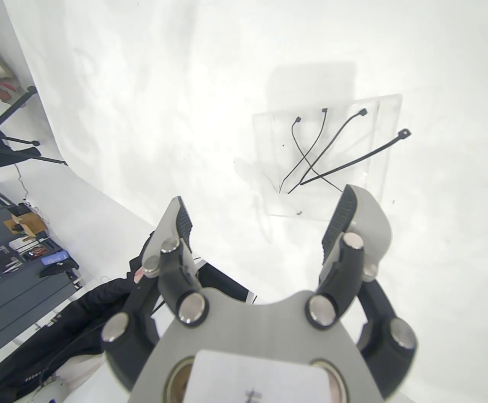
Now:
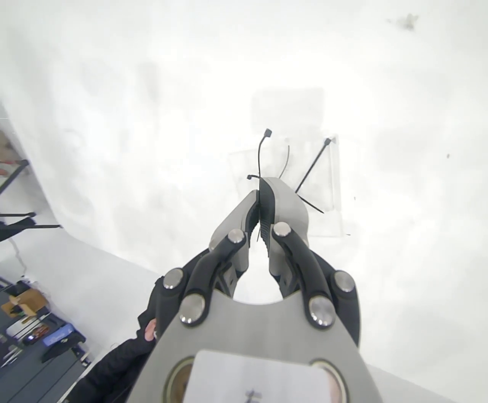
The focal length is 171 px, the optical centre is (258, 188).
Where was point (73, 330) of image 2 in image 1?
[68, 257]
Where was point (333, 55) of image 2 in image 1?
[438, 12]
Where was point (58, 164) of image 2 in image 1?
[65, 90]
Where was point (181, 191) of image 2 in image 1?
[197, 150]
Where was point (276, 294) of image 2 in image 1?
[271, 274]
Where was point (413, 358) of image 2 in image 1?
hidden
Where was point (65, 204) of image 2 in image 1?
[69, 137]
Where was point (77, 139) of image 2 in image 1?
[89, 65]
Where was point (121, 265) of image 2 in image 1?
[119, 209]
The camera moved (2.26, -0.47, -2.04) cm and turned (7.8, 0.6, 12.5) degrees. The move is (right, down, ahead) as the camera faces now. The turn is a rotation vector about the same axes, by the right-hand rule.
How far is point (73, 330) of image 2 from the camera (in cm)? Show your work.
Same point in image 1: (68, 257)
Lens distortion: small
With the camera's turn undone = (68, 257) rotated by (-7.8, -0.6, -12.5) degrees = (71, 332)
Parallax in x = 71 - 73 = -2 px, too small to triangulate
Depth by eye ≈ 279.1 cm
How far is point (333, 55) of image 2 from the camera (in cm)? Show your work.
Same point in image 1: (438, 12)
Lens distortion: small
With the camera's turn undone = (438, 12) rotated by (-7.8, -0.6, -12.5) degrees = (378, 27)
Parallax in x = 378 - 333 = 45 px
Pixels from centre = 378 - 258 = 120 px
Depth = (focal length * move right - pixels from centre * move ahead) / parallax = (171 * 2.26 - 120 * (-2.04)) / 45 = (386.46 - (-244.8)) / 45 = 631.26 / 45 = 14.0 cm
